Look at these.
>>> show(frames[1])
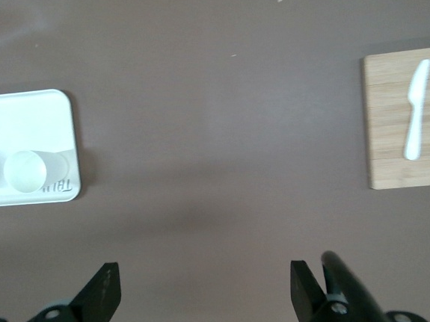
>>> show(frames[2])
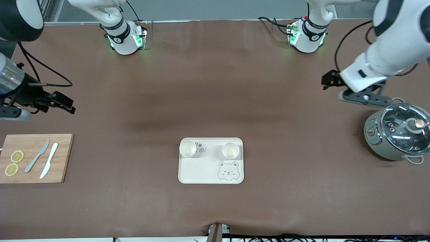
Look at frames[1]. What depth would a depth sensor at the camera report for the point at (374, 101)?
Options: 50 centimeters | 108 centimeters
50 centimeters

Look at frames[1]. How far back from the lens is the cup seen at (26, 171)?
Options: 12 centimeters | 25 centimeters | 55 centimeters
55 centimeters

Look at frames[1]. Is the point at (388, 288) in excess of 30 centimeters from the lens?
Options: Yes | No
Yes

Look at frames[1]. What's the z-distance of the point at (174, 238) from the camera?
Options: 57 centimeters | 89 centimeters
57 centimeters

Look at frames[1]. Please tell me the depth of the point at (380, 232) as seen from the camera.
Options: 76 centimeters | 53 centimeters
53 centimeters

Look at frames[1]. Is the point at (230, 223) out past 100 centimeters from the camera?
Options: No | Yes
No

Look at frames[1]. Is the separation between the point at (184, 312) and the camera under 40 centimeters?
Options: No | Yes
No

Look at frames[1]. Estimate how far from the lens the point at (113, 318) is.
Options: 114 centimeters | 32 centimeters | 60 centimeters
60 centimeters

